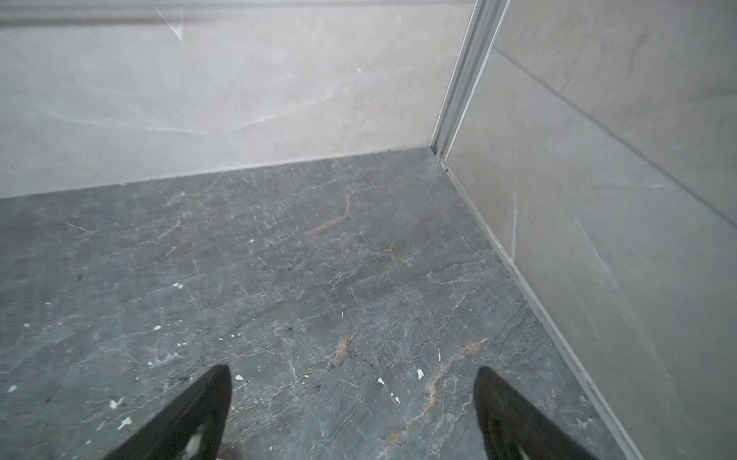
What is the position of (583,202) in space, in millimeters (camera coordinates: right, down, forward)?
(301, -34, 334)

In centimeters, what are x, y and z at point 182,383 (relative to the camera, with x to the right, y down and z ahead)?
(-18.6, 15.9, 28.5)

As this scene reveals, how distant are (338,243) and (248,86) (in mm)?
274

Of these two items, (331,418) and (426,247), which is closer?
(331,418)

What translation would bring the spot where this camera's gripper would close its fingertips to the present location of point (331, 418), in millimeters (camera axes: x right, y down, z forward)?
(-21, 137, 181)

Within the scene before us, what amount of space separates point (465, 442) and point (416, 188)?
0.353 metres

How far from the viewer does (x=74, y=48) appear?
0.327 meters

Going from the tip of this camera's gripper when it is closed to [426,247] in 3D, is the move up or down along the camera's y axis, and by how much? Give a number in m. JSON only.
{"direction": "up", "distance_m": 0.025}

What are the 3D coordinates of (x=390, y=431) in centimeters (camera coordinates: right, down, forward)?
(4.1, 19.9, 27.1)

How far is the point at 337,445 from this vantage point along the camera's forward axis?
0.861 ft

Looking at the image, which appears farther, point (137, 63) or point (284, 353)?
point (137, 63)

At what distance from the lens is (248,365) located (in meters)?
0.299

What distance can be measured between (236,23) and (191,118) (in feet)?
0.521

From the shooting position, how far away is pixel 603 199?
312 millimetres

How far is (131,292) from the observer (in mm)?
341

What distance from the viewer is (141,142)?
43.2 centimetres

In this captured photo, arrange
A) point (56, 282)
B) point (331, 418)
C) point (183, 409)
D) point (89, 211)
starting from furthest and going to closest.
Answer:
point (89, 211) > point (56, 282) > point (331, 418) > point (183, 409)

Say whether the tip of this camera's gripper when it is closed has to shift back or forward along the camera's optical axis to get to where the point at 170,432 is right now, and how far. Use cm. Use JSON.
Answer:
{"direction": "back", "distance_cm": 2.9}

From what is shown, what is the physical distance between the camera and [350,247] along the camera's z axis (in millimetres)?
401

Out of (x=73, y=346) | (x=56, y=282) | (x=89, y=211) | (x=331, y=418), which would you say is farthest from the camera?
(x=89, y=211)

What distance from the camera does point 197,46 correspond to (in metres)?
0.358

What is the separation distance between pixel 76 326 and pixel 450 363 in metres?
0.455

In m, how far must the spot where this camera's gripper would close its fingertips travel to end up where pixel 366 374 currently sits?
0.233

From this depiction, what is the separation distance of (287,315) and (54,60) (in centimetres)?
42.9

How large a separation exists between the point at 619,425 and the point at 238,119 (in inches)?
26.86

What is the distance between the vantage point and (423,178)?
0.500 meters

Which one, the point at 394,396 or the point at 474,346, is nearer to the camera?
the point at 394,396
